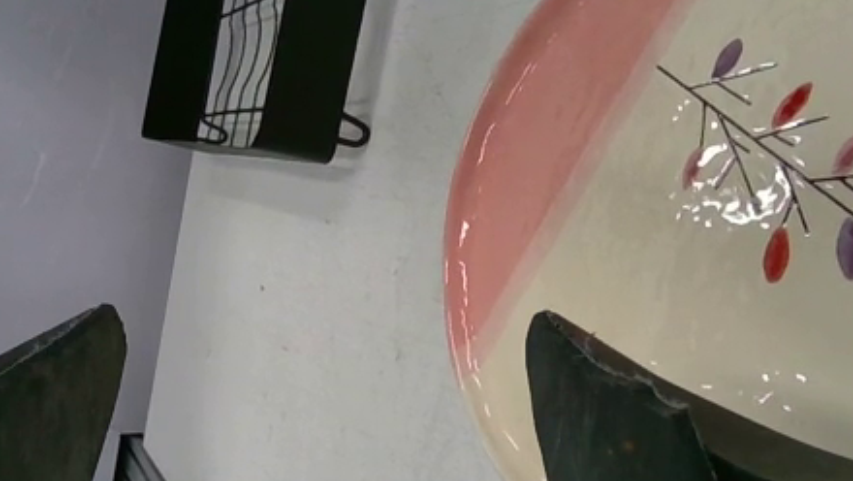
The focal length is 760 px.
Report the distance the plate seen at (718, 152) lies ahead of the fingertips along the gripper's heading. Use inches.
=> 3
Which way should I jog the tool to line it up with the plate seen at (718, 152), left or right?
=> right
